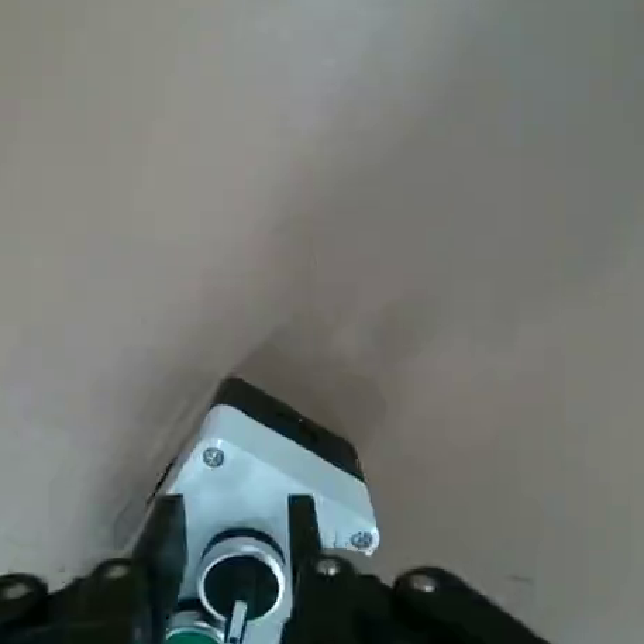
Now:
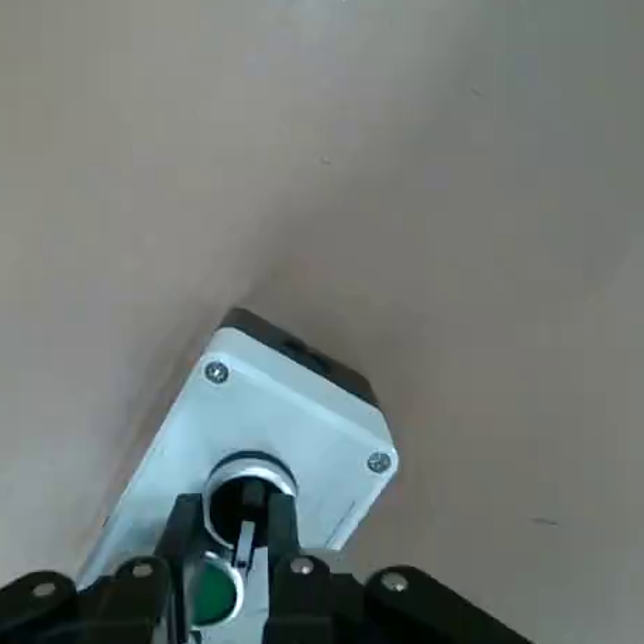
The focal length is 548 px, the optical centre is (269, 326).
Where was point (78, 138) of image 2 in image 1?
[82, 216]
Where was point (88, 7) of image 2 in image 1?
[94, 97]
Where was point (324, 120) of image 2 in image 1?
[315, 205]
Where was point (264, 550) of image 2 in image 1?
[254, 622]
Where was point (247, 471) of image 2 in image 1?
[239, 550]
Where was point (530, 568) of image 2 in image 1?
hidden
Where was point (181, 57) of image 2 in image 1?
[181, 144]
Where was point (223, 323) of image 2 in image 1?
[217, 396]
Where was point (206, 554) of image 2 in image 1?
[198, 624]
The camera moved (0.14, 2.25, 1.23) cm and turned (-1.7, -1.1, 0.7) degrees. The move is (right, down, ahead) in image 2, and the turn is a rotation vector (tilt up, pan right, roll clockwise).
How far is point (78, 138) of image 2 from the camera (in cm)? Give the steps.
In image 1: (82, 216)
Lens distortion: small
Corrected for the turn = (82, 216) rotated by (1.7, 1.1, -0.7) degrees = (91, 202)
Shift in y = 202 - 138 = 64 px
Pixels from centre = 202 - 326 = -124 px
Depth = (focal length · move down - pixels from centre · move ahead) / shift = (548 · 2.25 - (-124) · 1.23) / 64 = (1233 - (-152.52)) / 64 = 1385.52 / 64 = 21.6 cm
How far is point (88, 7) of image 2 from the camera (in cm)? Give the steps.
In image 1: (94, 97)
Lens distortion: small
Corrected for the turn = (94, 97) rotated by (1.7, 1.1, -0.7) degrees = (100, 81)
Shift in y = 81 - 7 = 74 px
Pixels from centre = 81 - 326 = -245 px
Depth = (focal length · move down - pixels from centre · move ahead) / shift = (548 · 2.25 - (-245) · 1.23) / 74 = (1233 - (-301.35)) / 74 = 1534.35 / 74 = 20.7 cm
